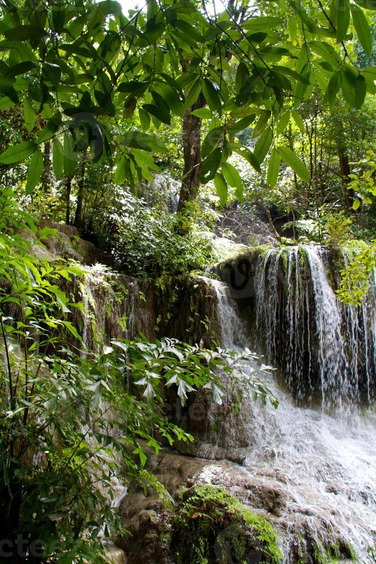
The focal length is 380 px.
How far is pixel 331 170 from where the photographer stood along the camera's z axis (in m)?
11.1

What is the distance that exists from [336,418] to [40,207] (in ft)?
21.5

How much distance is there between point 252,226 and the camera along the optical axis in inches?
462

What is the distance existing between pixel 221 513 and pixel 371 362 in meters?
4.45

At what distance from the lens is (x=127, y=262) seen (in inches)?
268

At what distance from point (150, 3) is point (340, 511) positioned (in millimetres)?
4547

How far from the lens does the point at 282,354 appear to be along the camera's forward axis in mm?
6973

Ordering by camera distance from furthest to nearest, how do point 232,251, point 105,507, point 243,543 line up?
point 232,251 → point 243,543 → point 105,507

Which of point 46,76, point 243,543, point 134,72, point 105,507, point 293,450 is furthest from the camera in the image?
point 293,450

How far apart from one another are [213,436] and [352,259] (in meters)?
4.14

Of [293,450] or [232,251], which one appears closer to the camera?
[293,450]

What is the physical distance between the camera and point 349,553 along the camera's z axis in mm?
3486

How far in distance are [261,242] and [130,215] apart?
4.43m

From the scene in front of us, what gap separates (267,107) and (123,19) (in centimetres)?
48

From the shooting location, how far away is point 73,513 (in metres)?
1.62

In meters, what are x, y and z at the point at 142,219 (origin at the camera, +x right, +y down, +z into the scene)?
(-0.88, -1.20, 7.25)

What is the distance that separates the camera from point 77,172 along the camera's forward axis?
23.0 feet

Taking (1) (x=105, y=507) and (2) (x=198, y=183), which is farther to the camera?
(2) (x=198, y=183)

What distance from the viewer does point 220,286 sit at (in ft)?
22.4

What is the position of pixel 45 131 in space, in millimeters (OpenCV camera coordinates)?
(-342, -360, 905)

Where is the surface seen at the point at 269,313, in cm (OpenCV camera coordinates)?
(154, 60, 712)

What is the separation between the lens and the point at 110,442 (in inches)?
70.1

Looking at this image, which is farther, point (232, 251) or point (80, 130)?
point (232, 251)
